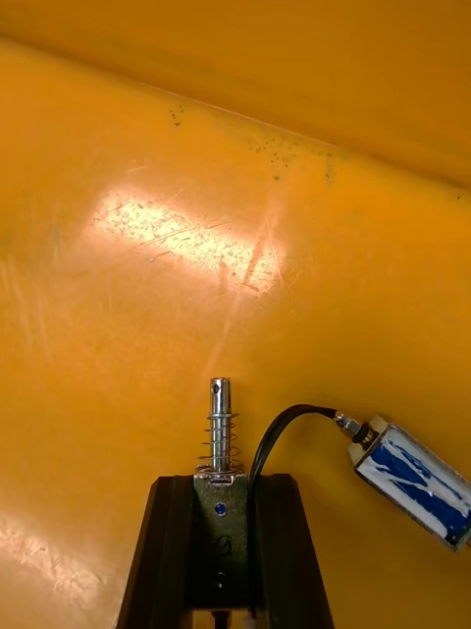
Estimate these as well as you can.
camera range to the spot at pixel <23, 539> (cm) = 12.1
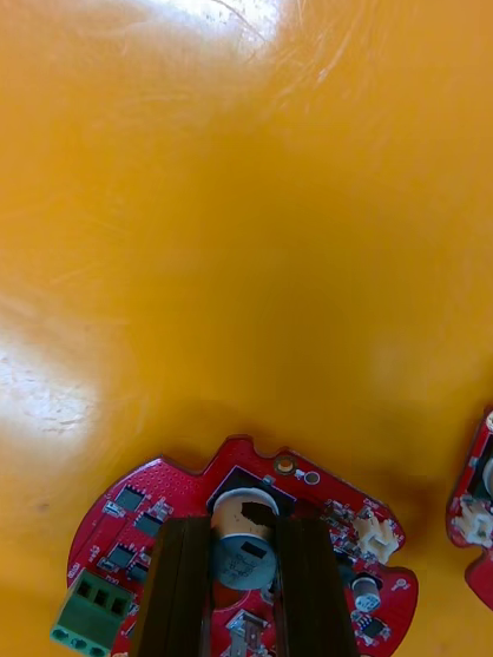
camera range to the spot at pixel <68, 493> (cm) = 13.0
